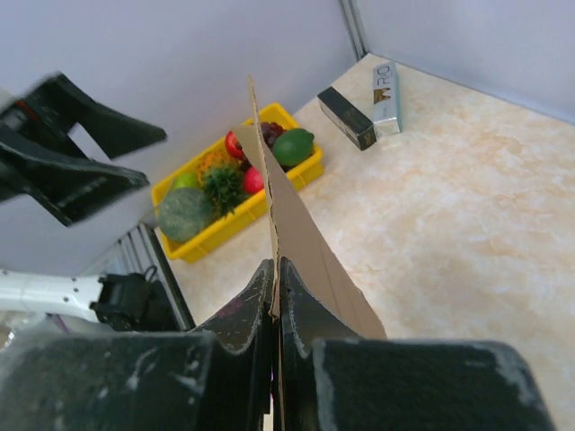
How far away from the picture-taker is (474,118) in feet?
2.121

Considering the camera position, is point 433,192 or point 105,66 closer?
point 433,192

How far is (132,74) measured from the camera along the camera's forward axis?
0.702 metres

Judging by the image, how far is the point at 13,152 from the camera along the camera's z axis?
26.9 cm

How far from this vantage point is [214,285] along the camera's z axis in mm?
687

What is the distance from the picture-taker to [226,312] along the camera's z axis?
89 millimetres

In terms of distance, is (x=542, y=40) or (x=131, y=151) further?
(x=542, y=40)

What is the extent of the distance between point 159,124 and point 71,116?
1.445 ft

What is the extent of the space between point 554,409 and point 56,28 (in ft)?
2.981

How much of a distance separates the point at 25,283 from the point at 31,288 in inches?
0.53

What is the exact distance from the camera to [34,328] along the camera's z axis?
32.72 inches

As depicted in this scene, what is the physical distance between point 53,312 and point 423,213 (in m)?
0.631

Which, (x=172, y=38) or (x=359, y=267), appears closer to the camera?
(x=359, y=267)

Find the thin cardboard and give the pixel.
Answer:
[310, 248]

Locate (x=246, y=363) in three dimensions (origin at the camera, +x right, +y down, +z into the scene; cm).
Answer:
(-0.5, 1.7, 4.2)

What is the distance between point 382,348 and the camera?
3.3 cm

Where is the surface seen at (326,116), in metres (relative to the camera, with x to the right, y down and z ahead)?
(0.092, -0.240, 0.827)

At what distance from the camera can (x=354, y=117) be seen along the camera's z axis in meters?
0.713
